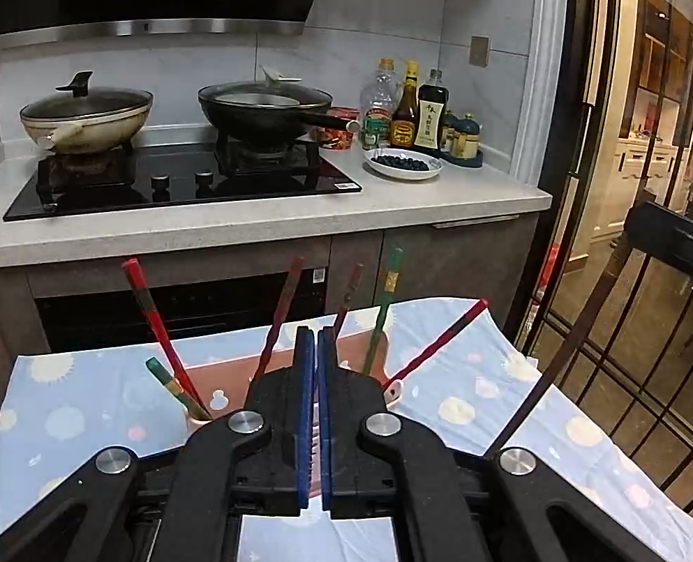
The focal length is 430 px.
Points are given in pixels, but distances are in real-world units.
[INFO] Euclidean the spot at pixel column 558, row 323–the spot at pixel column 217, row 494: 1305 mm
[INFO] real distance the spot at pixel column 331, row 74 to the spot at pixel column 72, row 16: 794 mm
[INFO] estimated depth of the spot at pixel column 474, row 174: 1136 mm
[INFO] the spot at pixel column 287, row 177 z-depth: 927 mm
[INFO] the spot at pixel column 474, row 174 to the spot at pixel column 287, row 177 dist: 535 mm
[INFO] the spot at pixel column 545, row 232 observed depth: 1140 mm
